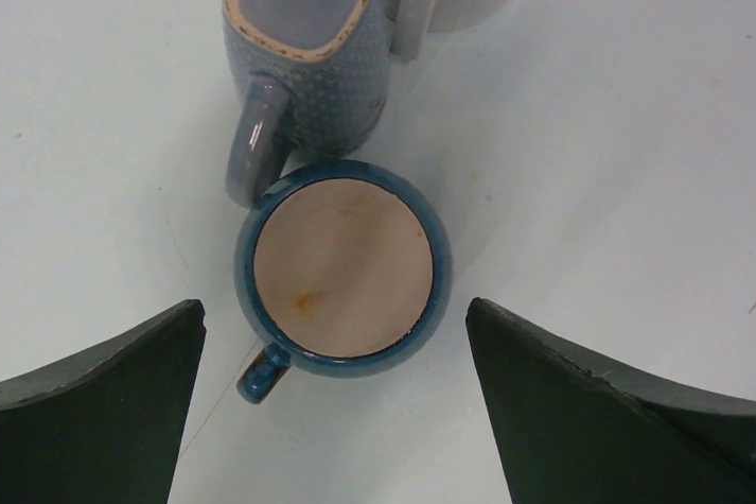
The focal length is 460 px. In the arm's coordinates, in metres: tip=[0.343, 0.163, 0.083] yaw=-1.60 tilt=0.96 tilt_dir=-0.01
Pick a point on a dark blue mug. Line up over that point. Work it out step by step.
Dark blue mug: pixel (344, 252)
Spot straight below the gripper: (335, 307)
Gap right in the image ≈ 0.003 m
Gap up in the image ≈ 0.019 m
Image right, in the arm's axes = (cos(yaw), sin(yaw)) = (cos(-1.60), sin(-1.60)) = (-0.029, -1.000)
Image up, in the arm's axes = (-sin(yaw), cos(yaw)) = (1.000, -0.029)
Move = gap right * image right + gap up * image up = 0.003 * (-0.029, -1.000) + 0.019 * (1.000, -0.029) = (0.019, -0.004) m
New position = tip + move = (0.343, 0.163) + (0.019, -0.004) = (0.362, 0.159) m
Length of the move = sqrt(0.019^2 + (-0.004)^2) = 0.019 m
Lined up before the move (within 0.02 m)? 0.019 < 0.02, so yes
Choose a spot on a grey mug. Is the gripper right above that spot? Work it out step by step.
Grey mug: pixel (305, 45)
Spot straight below the gripper: (335, 307)
Gap right in the image ≈ -0.008 m
Gap up in the image ≈ 0.079 m
Image right, in the arm's axes = (cos(yaw), sin(yaw)) = (cos(-1.60), sin(-1.60)) = (-0.029, -1.000)
Image up, in the arm's axes = (-sin(yaw), cos(yaw)) = (1.000, -0.029)
Move = gap right * image right + gap up * image up = -0.008 * (-0.029, -1.000) + 0.079 * (1.000, -0.029) = (0.079, 0.006) m
New position = tip + move = (0.343, 0.163) + (0.079, 0.006) = (0.422, 0.169) m
Length of the move = sqrt(0.079^2 + 0.006^2) = 0.079 m
Lined up (within 0.02 m)? 0.079 >= 0.02, so no
